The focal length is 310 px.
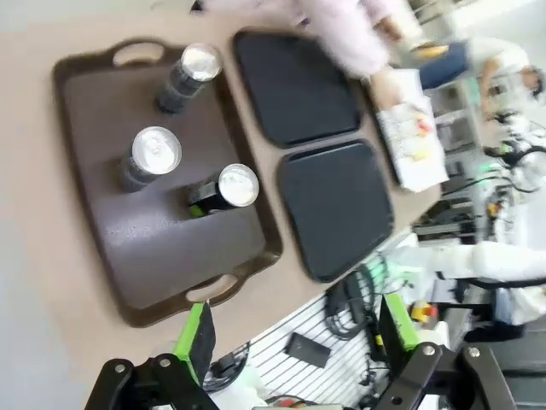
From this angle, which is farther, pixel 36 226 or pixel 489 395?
pixel 36 226

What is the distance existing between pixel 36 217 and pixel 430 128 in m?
1.056

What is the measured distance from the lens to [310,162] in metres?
0.614

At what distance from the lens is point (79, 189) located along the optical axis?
1.124ft

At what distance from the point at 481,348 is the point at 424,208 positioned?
0.969 metres

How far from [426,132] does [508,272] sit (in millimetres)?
513

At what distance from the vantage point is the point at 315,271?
596mm

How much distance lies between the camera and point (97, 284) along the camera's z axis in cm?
35.2

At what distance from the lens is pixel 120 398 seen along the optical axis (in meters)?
0.073

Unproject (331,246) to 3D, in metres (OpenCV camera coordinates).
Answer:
(0.109, 0.053, 0.634)

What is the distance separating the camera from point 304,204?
1.948ft

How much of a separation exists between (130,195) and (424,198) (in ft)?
2.951

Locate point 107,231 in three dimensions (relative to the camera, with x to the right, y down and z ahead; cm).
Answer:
(-22.7, 1.4, 36.6)

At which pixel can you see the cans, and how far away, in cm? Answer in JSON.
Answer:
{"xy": [224, 188], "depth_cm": 35.2}

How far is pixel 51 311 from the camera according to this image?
0.308 meters

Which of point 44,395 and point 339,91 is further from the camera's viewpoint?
point 339,91

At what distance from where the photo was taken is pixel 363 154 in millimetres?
743

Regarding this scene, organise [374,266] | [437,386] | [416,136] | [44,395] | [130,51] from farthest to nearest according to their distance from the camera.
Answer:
[374,266]
[416,136]
[130,51]
[44,395]
[437,386]
